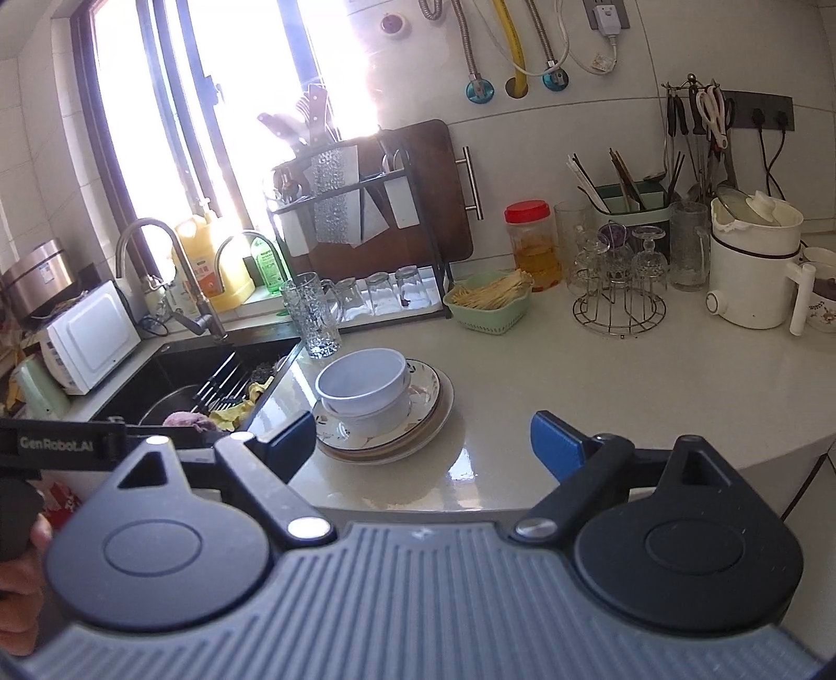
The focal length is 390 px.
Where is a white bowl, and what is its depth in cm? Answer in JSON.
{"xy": [375, 369], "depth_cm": 52.7}
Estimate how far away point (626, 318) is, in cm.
59.2
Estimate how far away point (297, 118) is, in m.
0.62
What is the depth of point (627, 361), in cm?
50.6
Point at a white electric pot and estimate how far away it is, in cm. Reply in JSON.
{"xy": [750, 286], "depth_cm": 43.1}
